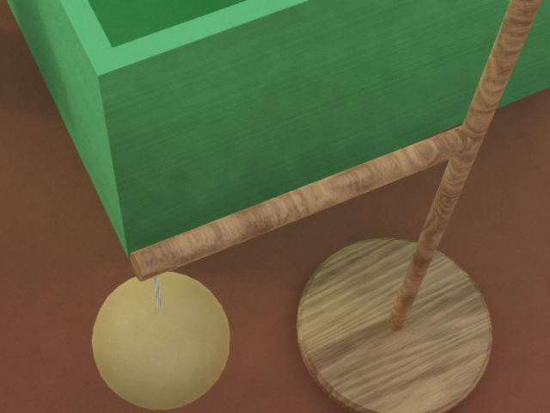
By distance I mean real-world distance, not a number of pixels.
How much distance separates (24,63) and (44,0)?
0.639ft

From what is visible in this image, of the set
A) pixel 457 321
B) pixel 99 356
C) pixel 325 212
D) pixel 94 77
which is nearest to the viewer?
pixel 99 356

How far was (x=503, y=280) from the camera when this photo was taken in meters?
0.73

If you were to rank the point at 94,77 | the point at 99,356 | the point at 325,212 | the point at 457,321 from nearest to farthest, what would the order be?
1. the point at 99,356
2. the point at 94,77
3. the point at 457,321
4. the point at 325,212

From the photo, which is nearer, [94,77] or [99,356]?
[99,356]

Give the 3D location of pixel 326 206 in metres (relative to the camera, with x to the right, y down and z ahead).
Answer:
(0.023, 0.000, 0.457)

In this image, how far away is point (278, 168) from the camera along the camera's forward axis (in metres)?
0.72

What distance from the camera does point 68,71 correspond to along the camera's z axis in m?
0.64

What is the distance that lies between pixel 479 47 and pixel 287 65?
0.539 ft

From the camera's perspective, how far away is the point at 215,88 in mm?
596

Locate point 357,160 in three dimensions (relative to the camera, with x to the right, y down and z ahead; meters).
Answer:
(0.062, -0.034, 0.767)

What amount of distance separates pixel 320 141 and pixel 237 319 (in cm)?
13.5

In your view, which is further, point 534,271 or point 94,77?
point 534,271

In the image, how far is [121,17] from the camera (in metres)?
0.83

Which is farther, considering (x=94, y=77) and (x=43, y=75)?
(x=43, y=75)

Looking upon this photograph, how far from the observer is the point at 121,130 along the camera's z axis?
0.59m

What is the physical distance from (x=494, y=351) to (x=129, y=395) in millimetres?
314

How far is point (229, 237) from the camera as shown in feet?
1.43

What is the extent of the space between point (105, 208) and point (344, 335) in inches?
7.68

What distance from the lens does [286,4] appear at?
0.56 metres

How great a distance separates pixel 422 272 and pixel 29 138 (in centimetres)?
32.6

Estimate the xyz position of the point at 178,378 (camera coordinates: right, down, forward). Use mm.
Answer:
(-44, 79, 475)

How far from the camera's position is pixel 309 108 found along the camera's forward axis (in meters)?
0.67
